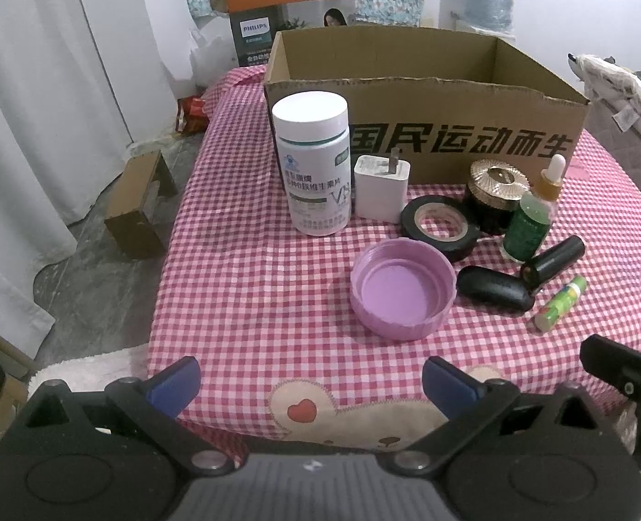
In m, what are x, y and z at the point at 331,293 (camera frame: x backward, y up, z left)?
(-0.248, -0.024, -0.008)

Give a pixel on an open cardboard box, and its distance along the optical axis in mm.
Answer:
[423,103], 249 mm

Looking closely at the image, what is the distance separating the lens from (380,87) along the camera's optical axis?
0.238m

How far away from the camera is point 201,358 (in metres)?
0.221

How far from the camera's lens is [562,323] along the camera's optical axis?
0.218 m

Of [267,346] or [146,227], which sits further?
[146,227]

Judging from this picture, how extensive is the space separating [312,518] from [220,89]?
2.163 feet

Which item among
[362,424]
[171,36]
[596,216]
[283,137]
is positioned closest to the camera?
[362,424]

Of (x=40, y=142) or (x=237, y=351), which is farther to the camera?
(x=40, y=142)

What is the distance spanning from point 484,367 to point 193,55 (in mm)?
1765

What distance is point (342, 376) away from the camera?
0.209m

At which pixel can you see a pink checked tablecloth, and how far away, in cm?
[239, 296], 25.1 cm

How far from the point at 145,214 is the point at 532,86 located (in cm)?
89.4

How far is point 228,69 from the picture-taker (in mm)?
1427

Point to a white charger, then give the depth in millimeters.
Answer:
[381,187], 263 millimeters

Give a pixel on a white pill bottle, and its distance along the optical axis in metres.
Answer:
(312, 167), 0.230 metres

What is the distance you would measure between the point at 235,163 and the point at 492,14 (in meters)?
1.725

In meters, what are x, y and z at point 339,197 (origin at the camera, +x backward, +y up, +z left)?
(-0.256, 0.048, -0.014)

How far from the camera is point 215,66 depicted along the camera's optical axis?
1.417 meters

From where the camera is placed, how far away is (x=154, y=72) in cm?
115.3

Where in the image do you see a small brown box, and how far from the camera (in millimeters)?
[138,204], 795 millimeters

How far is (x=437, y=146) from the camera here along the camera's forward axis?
28.2cm
